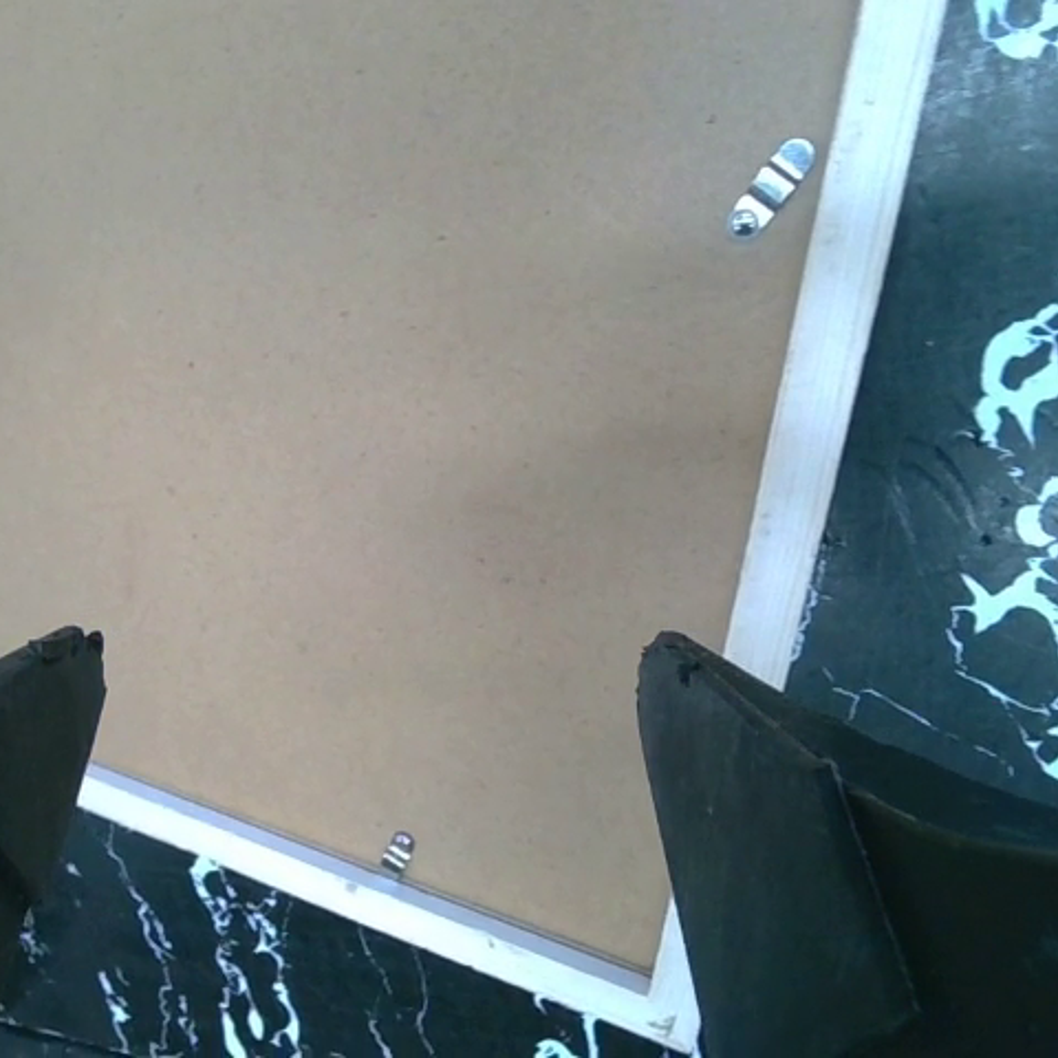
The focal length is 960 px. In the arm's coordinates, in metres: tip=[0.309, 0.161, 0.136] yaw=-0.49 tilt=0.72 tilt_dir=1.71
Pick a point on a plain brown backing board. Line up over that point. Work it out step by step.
Plain brown backing board: at (243, 325)
Spot straight below the gripper: (584, 480)
Gap right in the image ~ -0.104 m
Gap up in the image ~ 0.036 m
Image right, in the arm's axes = (cos(yaw), sin(yaw)) = (cos(-0.49), sin(-0.49)) = (0.882, -0.471)
Image up, in the arm's axes = (-sin(yaw), cos(yaw)) = (0.471, 0.882)
Move = gap right * image right + gap up * image up = -0.104 * (0.882, -0.471) + 0.036 * (0.471, 0.882) = (-0.075, 0.081) m
Goal = tip + move = (0.309, 0.161) + (-0.075, 0.081) = (0.234, 0.242) m
Distance to move = sqrt((-0.075)**2 + 0.081**2) = 0.110 m
Lined up already (within 0.02 m)? 0.110 >= 0.02, so no
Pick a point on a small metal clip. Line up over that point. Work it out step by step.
Small metal clip: at (783, 175)
Spot straight below the gripper: (584, 480)
Gap right in the image ~ 0.042 m
Gap up in the image ~ 0.074 m
Image right, in the arm's axes = (cos(yaw), sin(yaw)) = (cos(-0.49), sin(-0.49)) = (0.882, -0.471)
Image up, in the arm's axes = (-sin(yaw), cos(yaw)) = (0.471, 0.882)
Move = gap right * image right + gap up * image up = 0.042 * (0.882, -0.471) + 0.074 * (0.471, 0.882) = (0.072, 0.045) m
Goal = tip + move = (0.309, 0.161) + (0.072, 0.045) = (0.381, 0.206) m
Distance to move = sqrt(0.072**2 + 0.045**2) = 0.085 m
Lined up already (within 0.02 m)? 0.085 >= 0.02, so no
